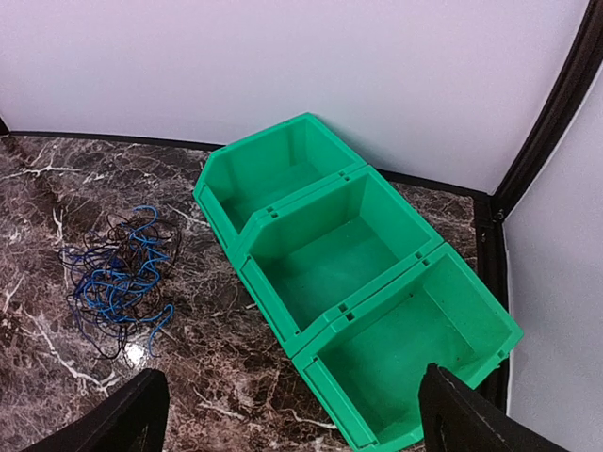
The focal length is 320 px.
Operator: State whether the green parts bin at pixel (436, 315) appears left or right of the gripper.
Robot: From the hand's current position, the green parts bin at pixel (436, 315) is to the right.
Operator: If the gripper moves 80mm in the direction it points, is it still short of the green three-compartment bin at pixel (361, 291), or not? (yes/no)
Robot: yes
Operator: left or right of the gripper, the green three-compartment bin at pixel (361, 291)?
Robot: From the hand's current position, the green three-compartment bin at pixel (361, 291) is to the right.
Operator: Quick one: lateral offset from the jaws to the marble, in millimeters?
Robot: The side-to-side move that centers the gripper on the marble is 52mm left.
